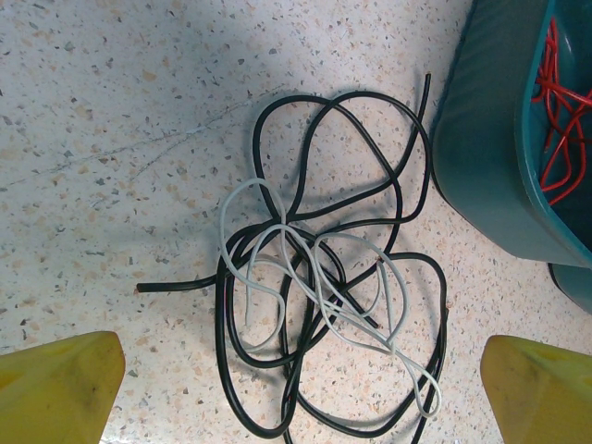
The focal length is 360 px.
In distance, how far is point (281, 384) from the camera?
170mm

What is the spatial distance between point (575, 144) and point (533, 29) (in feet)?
0.517

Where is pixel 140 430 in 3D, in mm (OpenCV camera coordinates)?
(-60, 81, 137)

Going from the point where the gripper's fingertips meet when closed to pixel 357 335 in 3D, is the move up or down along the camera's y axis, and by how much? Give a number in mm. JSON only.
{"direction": "down", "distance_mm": 28}

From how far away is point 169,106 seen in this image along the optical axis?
0.486 feet

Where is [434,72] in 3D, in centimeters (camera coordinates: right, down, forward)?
(9.2, -9.9, 23.8)

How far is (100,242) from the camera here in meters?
0.133

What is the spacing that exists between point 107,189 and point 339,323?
12.7 cm

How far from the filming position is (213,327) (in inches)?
6.07

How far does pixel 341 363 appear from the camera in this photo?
0.621 ft

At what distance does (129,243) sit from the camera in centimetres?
13.8

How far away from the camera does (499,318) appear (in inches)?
10.52

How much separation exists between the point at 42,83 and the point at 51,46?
1.4cm

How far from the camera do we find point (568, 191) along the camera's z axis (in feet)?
0.914

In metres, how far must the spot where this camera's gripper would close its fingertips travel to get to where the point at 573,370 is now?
0.058

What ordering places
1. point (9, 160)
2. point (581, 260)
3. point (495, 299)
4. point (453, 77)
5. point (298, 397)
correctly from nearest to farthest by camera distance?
point (9, 160) → point (298, 397) → point (581, 260) → point (453, 77) → point (495, 299)

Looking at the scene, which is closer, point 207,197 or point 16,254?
point 16,254

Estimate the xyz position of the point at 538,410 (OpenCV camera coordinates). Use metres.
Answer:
(0.049, 0.038, 0.072)

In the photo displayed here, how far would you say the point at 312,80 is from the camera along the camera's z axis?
18.6cm

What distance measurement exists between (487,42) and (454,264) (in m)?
0.141

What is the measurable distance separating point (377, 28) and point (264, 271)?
15.8 cm

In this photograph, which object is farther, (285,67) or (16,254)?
(285,67)

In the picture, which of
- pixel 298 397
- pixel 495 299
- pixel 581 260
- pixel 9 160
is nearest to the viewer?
pixel 9 160

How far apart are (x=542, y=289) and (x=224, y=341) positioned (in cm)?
28.5

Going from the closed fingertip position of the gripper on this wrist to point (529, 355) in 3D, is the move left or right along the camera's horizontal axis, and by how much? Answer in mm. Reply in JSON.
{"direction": "right", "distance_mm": 49}

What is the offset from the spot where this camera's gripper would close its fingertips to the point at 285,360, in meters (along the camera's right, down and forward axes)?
(-0.006, 0.029, 0.071)

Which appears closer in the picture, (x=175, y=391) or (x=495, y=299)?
(x=175, y=391)
